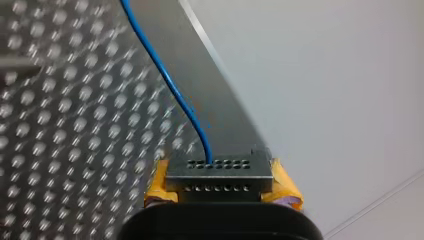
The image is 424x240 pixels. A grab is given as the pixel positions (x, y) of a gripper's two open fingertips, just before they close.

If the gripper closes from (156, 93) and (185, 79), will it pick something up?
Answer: Yes

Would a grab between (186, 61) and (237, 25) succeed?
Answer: No

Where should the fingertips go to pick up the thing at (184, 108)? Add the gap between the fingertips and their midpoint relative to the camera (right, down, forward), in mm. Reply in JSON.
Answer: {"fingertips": [[157, 94], [186, 78]], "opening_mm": 26, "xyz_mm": [-33, -34, 242]}

